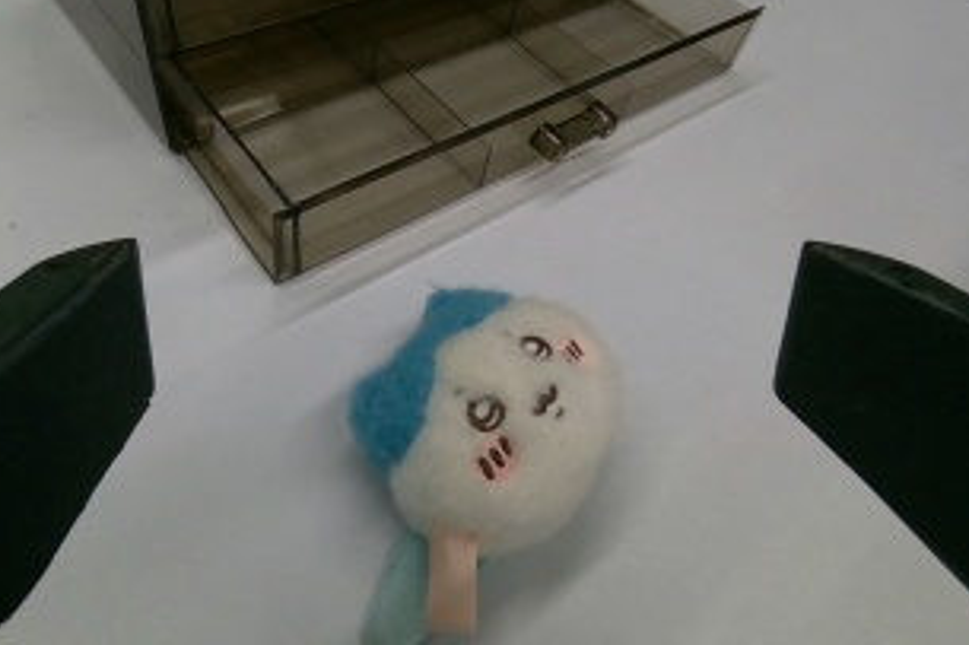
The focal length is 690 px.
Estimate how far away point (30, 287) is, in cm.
7.7
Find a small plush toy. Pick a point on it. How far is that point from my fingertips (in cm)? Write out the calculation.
Where the fingertips would meet: pixel (478, 309), depth ≈ 11.4 cm
Small plush toy: pixel (481, 414), depth ≈ 14.6 cm
Forward = object depth - fingertip depth = 14.6 - 11.4 = 3.2 cm
Right of the fingertips ≈ 0.3 cm
Down from the fingertips ≈ 2.4 cm
Distance = sqrt(forward^2 + right^2 + down^2) = sqrt(3.2^2 + 0.3^2 + 2.4^2) = 4.0 cm
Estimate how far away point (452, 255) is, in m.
0.219
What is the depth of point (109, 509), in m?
0.157
